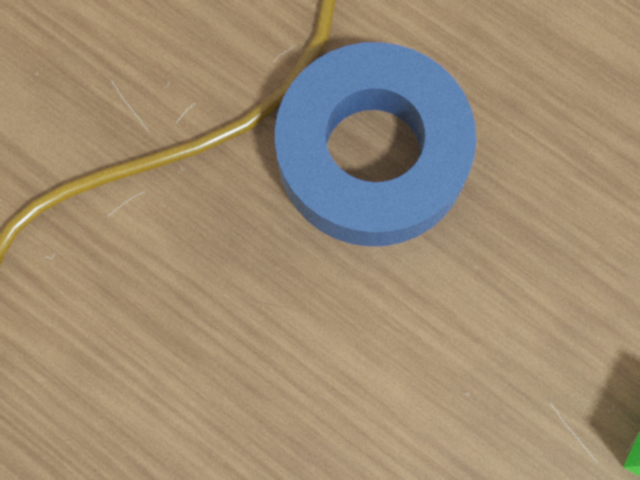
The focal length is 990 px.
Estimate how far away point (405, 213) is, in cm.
31.2
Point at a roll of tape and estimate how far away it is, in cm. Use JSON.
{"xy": [398, 95], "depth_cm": 32.3}
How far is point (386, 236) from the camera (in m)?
0.316
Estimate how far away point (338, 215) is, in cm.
31.2
